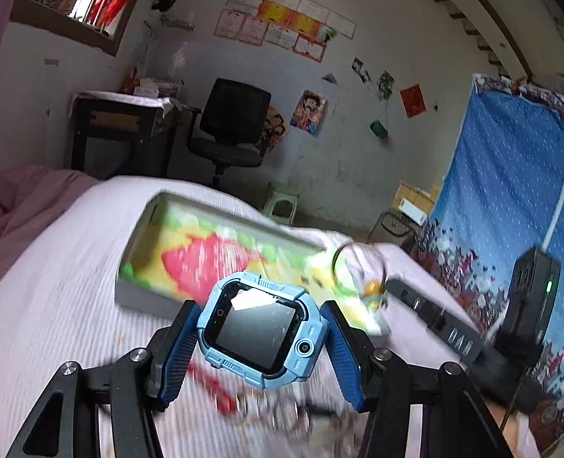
The distance from the camera to the blue watch located at x=259, y=333 comes out to 9.5 cm.
Measured from the camera, the surface at x=278, y=301 is 10.2 cm away.
Measured from the camera, the surface at x=391, y=71 sits behind the surface at x=361, y=389 by 200.9 cm.
The vector from the blue watch located at x=259, y=333 to the surface at x=286, y=112 has a length of 224.3 cm.
The camera sees the surface at x=267, y=421 at a depth of 16.2 cm.
By my estimate, the surface at x=283, y=131 is 214.4 cm from the camera.
The distance from the camera to the surface at x=286, y=112 comes out to 206.8 cm.
The distance of the surface at x=267, y=421 from the surface at x=278, y=301 is about 13.9 cm.
